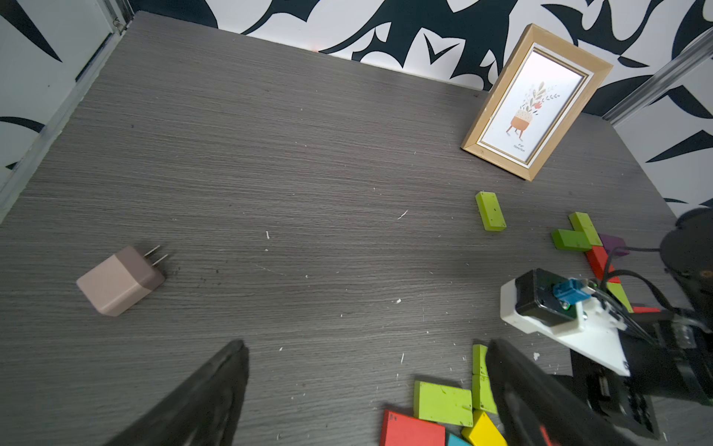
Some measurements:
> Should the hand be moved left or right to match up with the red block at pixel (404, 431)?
Right
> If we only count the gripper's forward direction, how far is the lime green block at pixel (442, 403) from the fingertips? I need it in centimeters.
About 8.1 centimeters
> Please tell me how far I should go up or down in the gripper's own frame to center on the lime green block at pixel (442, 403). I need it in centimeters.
18.4 centimeters down
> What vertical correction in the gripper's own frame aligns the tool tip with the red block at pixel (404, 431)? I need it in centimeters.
18.7 centimeters down
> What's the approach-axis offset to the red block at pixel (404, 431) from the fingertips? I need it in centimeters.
About 6.0 centimeters
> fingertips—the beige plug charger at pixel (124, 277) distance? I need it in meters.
About 0.249 meters
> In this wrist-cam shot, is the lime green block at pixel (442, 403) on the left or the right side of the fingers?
Right
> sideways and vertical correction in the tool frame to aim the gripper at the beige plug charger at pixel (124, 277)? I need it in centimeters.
21.4 centimeters left, then 6.0 centimeters down
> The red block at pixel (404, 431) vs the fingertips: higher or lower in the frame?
Lower
